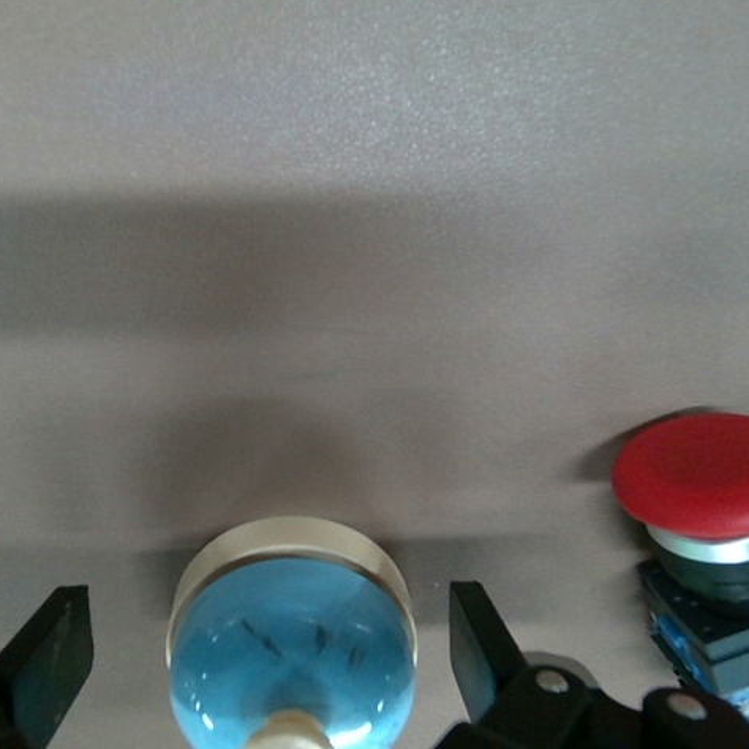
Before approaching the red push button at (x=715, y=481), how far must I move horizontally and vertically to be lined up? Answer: 94 mm right; 41 mm up
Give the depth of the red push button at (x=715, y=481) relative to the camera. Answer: 126 mm
